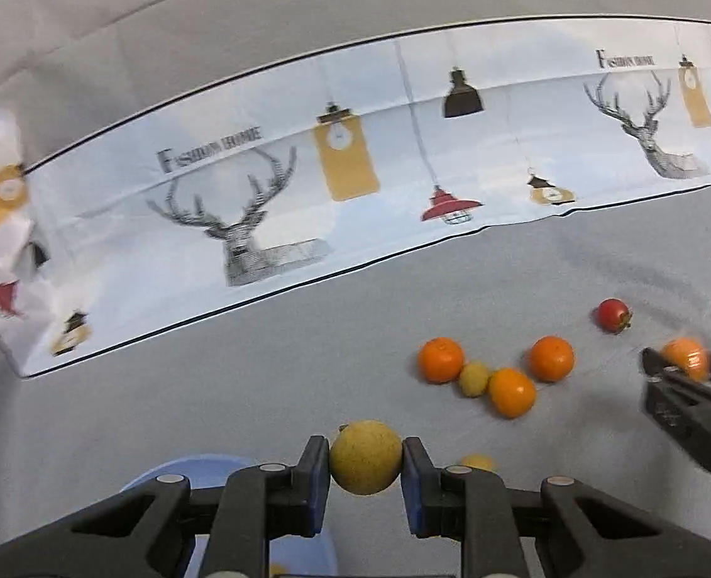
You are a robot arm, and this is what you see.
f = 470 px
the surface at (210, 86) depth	49.8 cm.
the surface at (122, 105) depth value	47.8 cm.
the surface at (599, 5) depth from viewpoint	52.6 cm.
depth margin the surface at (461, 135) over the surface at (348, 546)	29.6 cm.
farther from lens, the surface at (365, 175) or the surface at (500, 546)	The surface at (365, 175).
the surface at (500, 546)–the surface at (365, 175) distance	54.8 cm.
